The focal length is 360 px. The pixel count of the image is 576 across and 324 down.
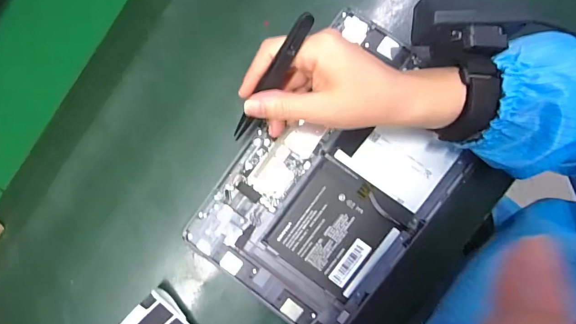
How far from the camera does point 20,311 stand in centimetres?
34.0

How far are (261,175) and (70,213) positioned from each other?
0.195 metres

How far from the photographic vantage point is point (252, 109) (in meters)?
0.254

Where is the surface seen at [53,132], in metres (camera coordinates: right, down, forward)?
(-0.240, -0.030, 0.342)

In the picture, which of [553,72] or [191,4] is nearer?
[553,72]

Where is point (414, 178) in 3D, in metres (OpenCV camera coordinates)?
(0.107, 0.015, 0.331)

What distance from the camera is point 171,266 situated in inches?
13.53

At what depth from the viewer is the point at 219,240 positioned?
1.063 feet

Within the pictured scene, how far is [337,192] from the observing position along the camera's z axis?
326 mm

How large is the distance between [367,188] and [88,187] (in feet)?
0.870

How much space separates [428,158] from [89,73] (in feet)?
1.082

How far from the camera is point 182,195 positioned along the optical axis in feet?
1.157

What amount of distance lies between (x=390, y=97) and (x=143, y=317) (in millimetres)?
283

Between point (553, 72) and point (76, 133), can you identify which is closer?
point (553, 72)

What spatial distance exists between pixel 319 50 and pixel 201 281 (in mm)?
241

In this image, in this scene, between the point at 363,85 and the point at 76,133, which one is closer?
the point at 363,85

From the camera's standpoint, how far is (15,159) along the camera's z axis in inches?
14.05

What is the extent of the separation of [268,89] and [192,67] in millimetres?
129

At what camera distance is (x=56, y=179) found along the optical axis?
0.334 m

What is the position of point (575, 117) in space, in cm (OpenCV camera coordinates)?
(17.9, -2.8, 25.7)

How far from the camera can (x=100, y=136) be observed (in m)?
0.341
